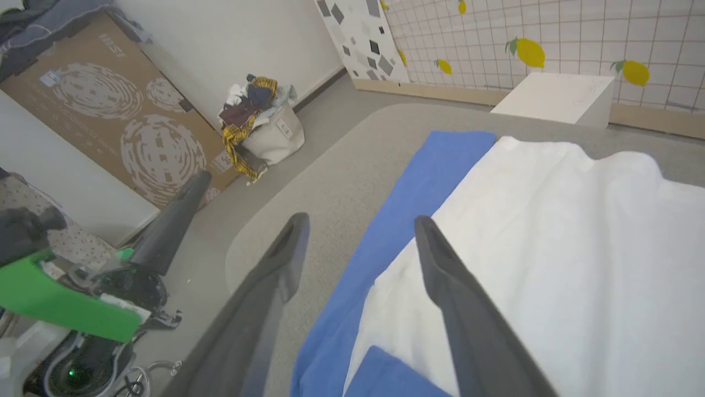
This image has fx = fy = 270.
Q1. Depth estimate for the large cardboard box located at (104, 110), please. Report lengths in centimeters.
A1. Approximately 132.9 cm.

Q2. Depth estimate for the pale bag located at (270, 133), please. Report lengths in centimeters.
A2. Approximately 156.3 cm.

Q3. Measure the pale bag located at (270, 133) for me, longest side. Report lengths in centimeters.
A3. Approximately 34.4 cm.

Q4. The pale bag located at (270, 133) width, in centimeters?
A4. Approximately 23.9 cm.

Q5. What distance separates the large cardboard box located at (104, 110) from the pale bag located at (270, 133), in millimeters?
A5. Approximately 822 mm.

